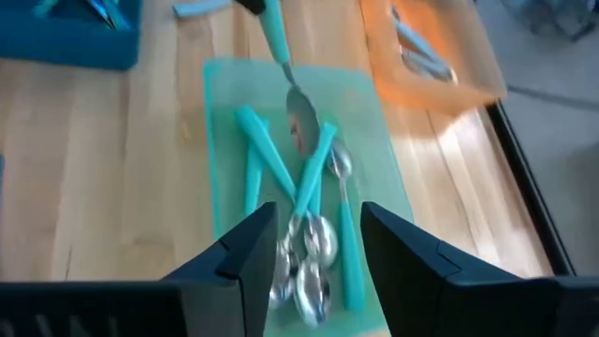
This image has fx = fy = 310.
### Is the pale teal handle at 248,120 sitting left or right of the fingertips?
left

### How far must you still advance to be level with the pale teal handle at 248,120?
21.8 cm

